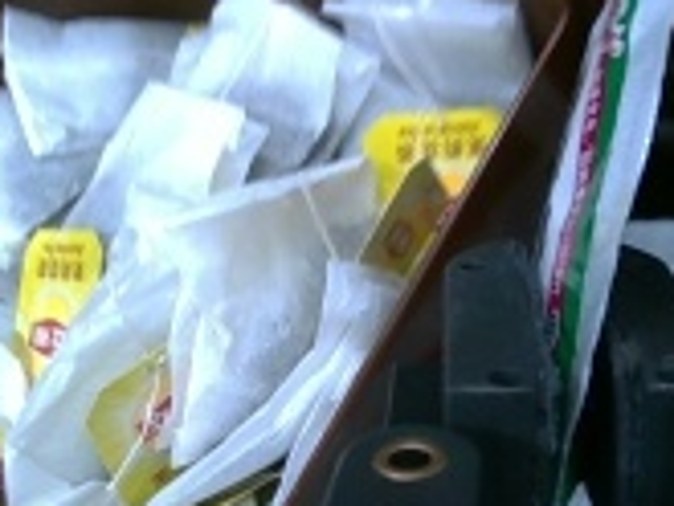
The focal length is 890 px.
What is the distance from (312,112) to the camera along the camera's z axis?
0.536 feet

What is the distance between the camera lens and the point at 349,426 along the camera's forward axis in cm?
12.5

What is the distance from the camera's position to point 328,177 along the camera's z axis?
146mm

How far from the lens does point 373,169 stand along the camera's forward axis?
0.149m

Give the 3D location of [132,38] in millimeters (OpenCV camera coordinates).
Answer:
(-44, -47, 204)

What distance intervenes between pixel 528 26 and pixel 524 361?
3.54 inches

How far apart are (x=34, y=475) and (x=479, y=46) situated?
0.100 meters

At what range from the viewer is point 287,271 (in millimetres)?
141

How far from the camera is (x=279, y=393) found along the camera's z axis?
0.130 meters

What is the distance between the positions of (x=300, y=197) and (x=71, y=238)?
0.047 metres

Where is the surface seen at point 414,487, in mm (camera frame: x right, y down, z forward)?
(6, 17, 66)

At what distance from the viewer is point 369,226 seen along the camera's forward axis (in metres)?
0.140

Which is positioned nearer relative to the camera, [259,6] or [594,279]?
[594,279]

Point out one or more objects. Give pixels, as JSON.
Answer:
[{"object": "white sachet", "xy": [614, 128]}]

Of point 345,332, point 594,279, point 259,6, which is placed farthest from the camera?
point 259,6

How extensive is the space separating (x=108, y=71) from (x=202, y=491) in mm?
100

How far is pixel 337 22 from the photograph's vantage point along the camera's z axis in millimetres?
173

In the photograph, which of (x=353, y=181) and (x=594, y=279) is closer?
(x=594, y=279)
